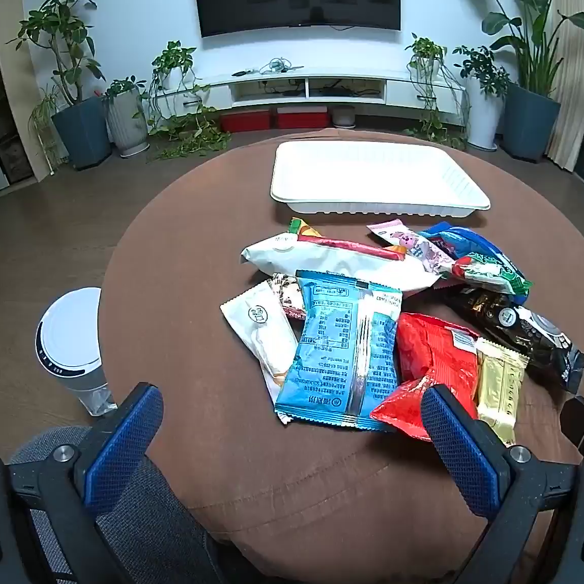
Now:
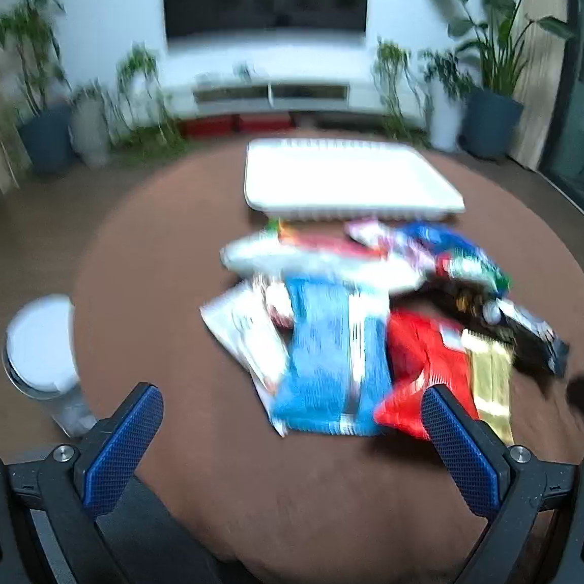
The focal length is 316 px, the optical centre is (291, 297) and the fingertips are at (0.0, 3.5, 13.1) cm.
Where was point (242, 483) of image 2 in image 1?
[242, 469]
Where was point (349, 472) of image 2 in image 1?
[347, 466]
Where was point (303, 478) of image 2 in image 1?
[301, 469]
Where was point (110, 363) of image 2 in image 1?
[130, 352]
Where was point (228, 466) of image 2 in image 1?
[230, 453]
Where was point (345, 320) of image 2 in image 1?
[354, 318]
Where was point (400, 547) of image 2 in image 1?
[398, 543]
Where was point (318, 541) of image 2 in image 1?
[309, 532]
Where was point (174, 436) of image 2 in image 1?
[182, 424]
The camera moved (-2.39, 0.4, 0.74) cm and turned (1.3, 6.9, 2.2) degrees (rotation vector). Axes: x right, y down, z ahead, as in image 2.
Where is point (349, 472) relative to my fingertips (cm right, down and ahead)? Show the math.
Match in image 1: (347, 466)
Lens distortion: large, but it mostly cancels out here
With the camera's turn undone = (347, 466) rotated by (-1.3, -6.9, -2.2) degrees = (315, 471)
Parallax in x = 315 - 349 = -34 px
Pixels from centre = 315 - 291 = 24 px
Depth = (focal length · move right - pixels from centre · move ahead) / parallax = (316 · (-2.39) - 24 · 0.74) / (-34) = (-755.24 - 17.76) / (-34) = -773 / (-34) = 22.7 cm
Right of the camera ≈ 4.7 cm
Down from the camera ≈ 14.4 cm
From the fingertips = (right, down, depth) - fingertips = (4.7, 14.4, 22.7) - (0.0, 3.5, 13.1) = (4.7, 10.9, 9.6) cm
Between the fingers? no
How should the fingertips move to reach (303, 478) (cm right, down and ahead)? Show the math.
Match in image 1: (301, 469)
Lens distortion: large, but it mostly cancels out here
With the camera's turn undone = (301, 469) rotated by (-1.3, -6.9, -2.2) degrees = (270, 479)
Parallax in x = 270 - 303 = -33 px
Pixels from centre = 270 - 291 = -21 px
Depth = (focal length · move right - pixels from centre · move ahead) / parallax = (316 · (-2.39) - (-21) · 0.74) / (-33) = (-755.24 - (-15.54)) / (-33) = -739.7 / (-33) = 22.4 cm
Right of the camera ≈ 0.9 cm
Down from the camera ≈ 14.6 cm
From the fingertips = (right, down, depth) - fingertips = (0.9, 14.6, 22.4) - (0.0, 3.5, 13.1) = (0.9, 11.1, 9.3) cm
Between the fingers? no
